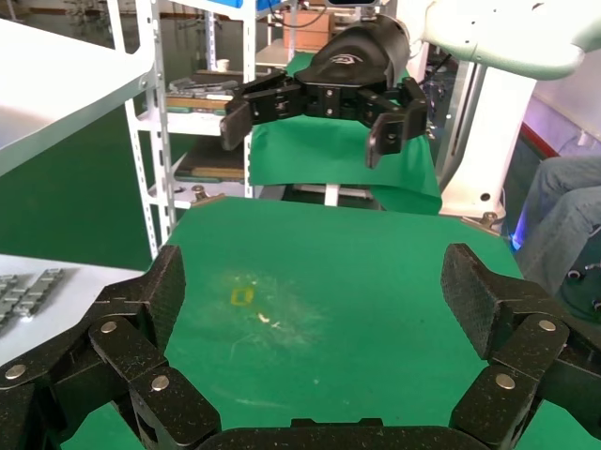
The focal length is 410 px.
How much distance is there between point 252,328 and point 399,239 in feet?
1.054

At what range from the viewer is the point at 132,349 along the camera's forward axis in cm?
9.7

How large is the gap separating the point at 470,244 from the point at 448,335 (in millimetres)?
230

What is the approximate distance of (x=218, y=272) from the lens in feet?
2.007

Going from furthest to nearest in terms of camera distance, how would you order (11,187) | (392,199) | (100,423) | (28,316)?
(11,187) → (392,199) → (28,316) → (100,423)

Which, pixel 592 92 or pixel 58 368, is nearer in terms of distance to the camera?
pixel 58 368

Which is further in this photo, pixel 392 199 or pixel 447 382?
pixel 392 199

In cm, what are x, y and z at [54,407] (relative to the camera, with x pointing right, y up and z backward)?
(-5.8, -4.3, -9.3)

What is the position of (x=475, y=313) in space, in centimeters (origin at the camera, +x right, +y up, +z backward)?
(5.7, -2.9, -13.4)

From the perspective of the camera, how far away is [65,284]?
0.711 metres

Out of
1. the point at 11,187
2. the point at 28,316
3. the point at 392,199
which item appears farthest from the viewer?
the point at 11,187

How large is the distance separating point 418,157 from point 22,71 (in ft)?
3.415

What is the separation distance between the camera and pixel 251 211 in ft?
2.472

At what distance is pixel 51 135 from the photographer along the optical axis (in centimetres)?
37.9

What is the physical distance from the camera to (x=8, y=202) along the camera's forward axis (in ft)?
6.917

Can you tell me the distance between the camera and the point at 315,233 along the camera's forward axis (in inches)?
28.09

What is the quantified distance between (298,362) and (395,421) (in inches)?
4.97

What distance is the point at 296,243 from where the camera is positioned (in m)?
0.686

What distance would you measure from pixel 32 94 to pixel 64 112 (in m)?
0.072

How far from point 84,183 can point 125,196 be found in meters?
0.304

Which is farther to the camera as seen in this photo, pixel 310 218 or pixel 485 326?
pixel 310 218

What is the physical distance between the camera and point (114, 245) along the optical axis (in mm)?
1882

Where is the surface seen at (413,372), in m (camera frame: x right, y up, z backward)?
(0.136, -0.179, -0.496)
